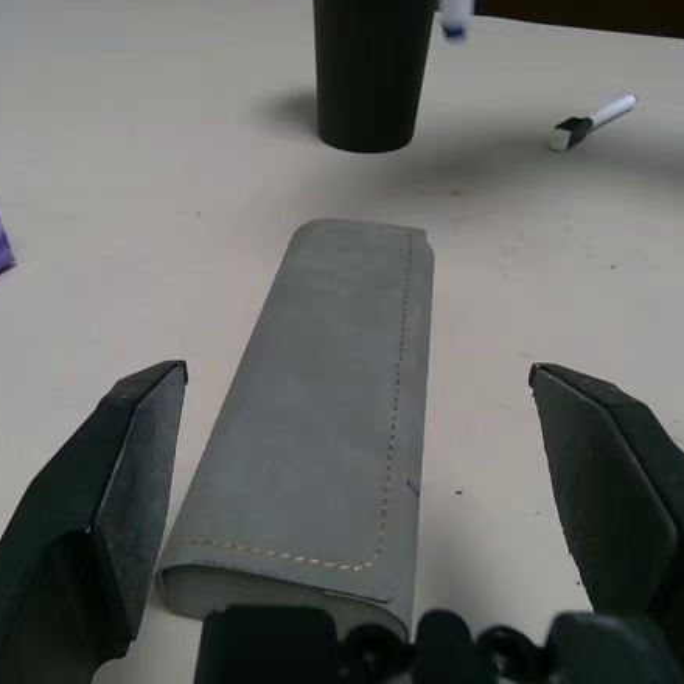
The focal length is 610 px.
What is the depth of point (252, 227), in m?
0.29
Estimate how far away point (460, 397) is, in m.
0.21
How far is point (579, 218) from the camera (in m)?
0.30
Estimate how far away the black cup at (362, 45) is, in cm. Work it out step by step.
Actual size ≈ 6.3 cm
Edge pixels: (314, 45), (428, 45)
Size in the image = 428 − 314 = 114 px
Depth = focal length × actual size ÷ size in the image = 610 × 6.3 ÷ 114 = 33.7 cm
